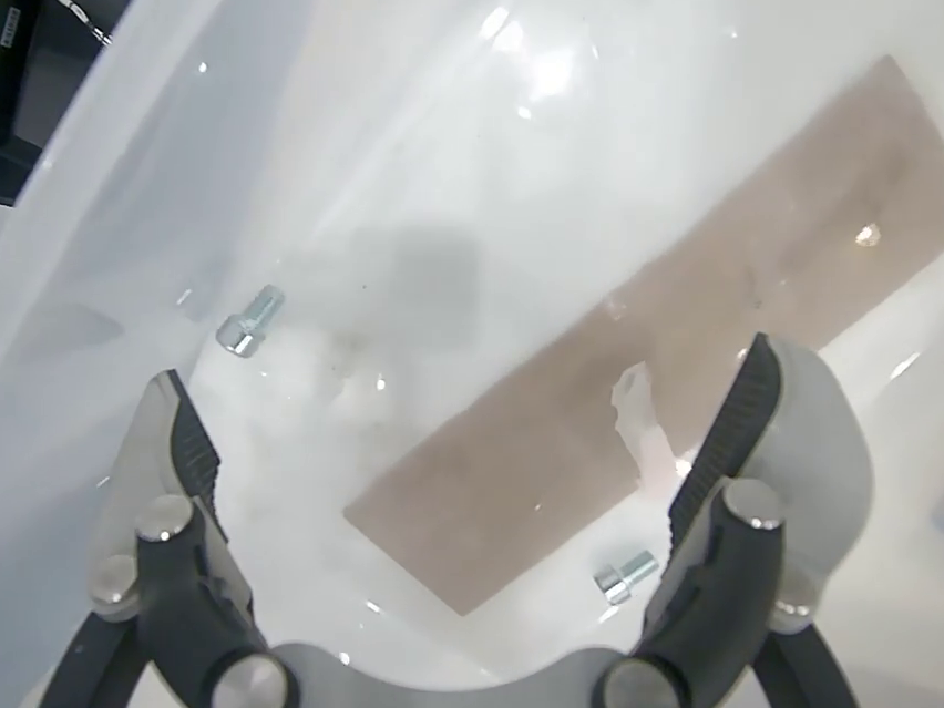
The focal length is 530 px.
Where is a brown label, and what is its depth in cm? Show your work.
Position in the image: (711, 311)
Opposite edges: (410, 572), (938, 133)
Apparent size = √((938 − 410)² + (572 − 133)²) = 687 px
Physical size ≈ 21.5 cm
Depth = focal length × physical size ÷ apparent size = 530 × 21.5 ÷ 687 = 16.6 cm
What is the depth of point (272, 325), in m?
0.16
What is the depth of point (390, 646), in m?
0.20
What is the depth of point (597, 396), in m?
0.17
